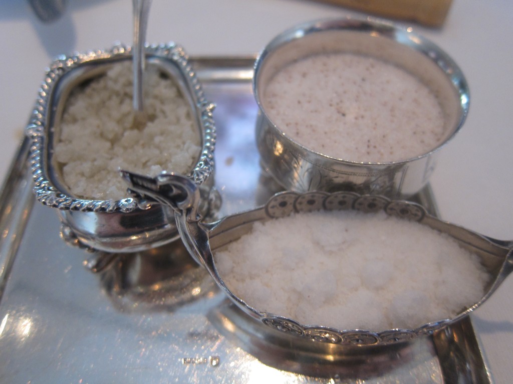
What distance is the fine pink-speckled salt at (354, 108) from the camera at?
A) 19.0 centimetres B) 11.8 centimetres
A
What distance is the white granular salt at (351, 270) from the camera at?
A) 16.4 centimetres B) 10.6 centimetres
A
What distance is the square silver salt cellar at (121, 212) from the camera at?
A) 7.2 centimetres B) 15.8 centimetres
B
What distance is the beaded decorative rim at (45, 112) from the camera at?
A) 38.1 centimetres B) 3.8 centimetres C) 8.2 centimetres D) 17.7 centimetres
D
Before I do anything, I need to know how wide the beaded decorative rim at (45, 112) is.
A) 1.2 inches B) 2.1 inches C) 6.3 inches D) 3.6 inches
B
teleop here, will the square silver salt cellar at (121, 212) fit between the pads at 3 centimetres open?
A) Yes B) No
B
